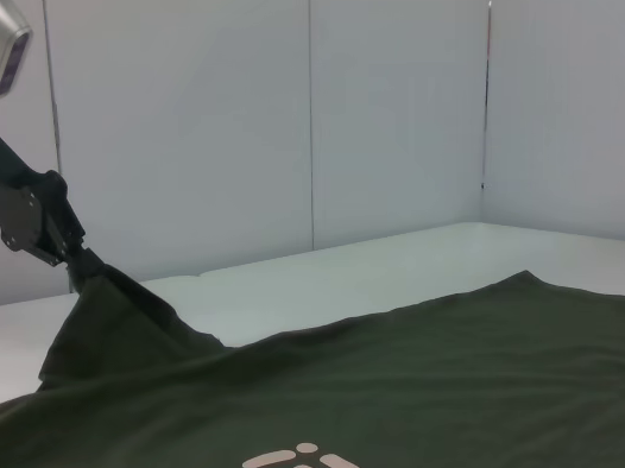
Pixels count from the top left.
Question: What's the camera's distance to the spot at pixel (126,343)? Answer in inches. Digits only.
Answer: 22.9

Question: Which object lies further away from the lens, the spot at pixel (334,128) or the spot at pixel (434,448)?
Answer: spot at pixel (334,128)

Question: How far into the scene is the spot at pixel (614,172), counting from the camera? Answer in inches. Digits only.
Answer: 45.1

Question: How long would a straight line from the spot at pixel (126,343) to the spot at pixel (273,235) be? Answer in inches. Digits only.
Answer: 20.6

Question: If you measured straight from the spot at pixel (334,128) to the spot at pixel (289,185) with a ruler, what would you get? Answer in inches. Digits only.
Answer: 4.8

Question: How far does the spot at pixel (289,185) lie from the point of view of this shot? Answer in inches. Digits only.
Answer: 43.1

